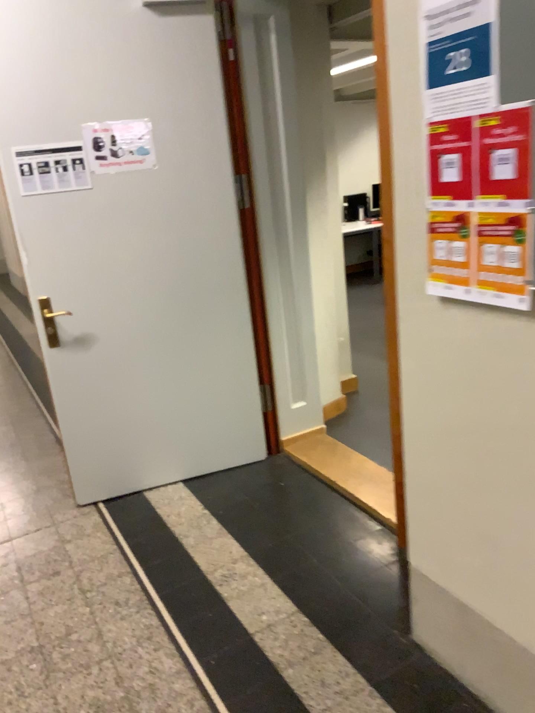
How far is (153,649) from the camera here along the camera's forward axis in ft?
6.74

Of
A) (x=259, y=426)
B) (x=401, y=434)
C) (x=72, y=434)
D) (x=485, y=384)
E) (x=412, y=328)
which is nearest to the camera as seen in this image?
(x=485, y=384)

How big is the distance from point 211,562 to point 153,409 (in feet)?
2.90

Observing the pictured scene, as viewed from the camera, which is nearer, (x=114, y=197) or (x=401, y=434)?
(x=401, y=434)

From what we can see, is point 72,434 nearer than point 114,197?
No

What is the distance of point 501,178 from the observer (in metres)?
1.22

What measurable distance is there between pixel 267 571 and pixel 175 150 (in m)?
1.89

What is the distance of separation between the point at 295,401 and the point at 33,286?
153cm

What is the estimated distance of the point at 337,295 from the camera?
150 inches

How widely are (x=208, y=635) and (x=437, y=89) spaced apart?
1.84 metres

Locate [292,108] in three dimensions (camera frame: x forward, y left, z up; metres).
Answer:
(3.06, -0.13, 1.23)

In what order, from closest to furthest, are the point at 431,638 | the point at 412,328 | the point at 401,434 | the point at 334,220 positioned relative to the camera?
the point at 412,328 → the point at 401,434 → the point at 431,638 → the point at 334,220

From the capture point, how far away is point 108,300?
2.84 metres

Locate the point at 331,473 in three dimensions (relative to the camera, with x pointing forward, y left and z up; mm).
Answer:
(3018, -331, -632)

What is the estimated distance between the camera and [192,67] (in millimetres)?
2684

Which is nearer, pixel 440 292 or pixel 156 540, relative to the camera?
pixel 440 292

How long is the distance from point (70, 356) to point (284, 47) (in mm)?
1846

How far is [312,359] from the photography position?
11.4 ft

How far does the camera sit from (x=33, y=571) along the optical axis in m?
2.55

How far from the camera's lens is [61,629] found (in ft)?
7.19

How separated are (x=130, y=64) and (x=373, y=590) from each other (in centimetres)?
239

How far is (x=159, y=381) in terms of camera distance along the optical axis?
9.87 feet

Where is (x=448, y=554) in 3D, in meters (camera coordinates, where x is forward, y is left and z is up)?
(1.69, -0.52, -0.58)
